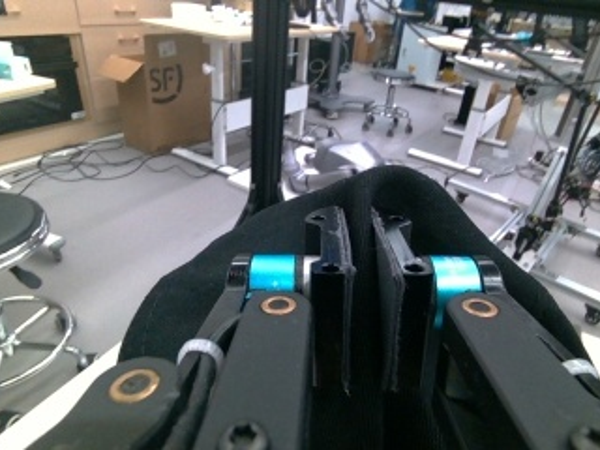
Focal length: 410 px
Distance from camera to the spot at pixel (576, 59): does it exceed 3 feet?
yes
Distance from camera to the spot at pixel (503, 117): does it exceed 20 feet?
no
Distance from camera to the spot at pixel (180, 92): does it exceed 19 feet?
no
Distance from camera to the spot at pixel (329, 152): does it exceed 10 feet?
no
